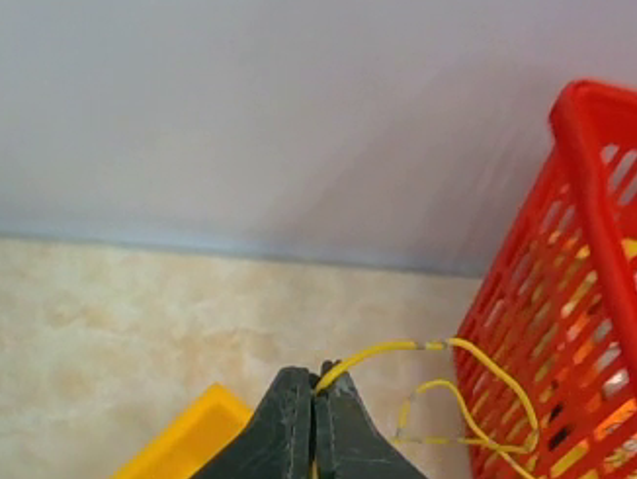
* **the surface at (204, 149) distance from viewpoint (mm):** 540
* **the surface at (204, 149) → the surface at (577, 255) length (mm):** 263
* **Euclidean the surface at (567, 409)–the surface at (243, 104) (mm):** 280
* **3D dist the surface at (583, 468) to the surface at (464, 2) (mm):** 283
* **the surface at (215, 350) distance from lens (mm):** 546
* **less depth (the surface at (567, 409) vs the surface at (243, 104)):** surface at (567, 409)
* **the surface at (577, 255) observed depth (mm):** 418
